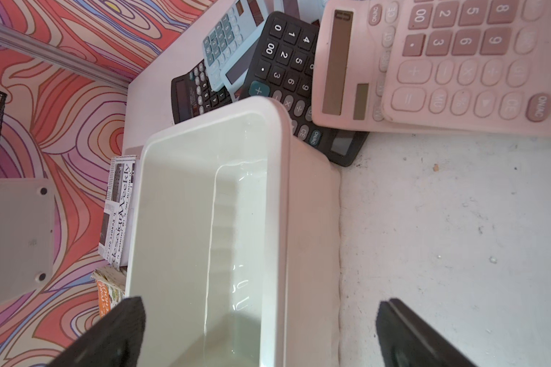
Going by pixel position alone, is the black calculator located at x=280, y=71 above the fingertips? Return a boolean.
true

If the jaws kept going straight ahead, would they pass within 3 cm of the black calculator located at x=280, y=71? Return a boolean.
false

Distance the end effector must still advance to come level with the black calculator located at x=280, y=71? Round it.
23 cm

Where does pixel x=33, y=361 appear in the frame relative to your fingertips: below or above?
below

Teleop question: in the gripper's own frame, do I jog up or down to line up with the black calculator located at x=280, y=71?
up

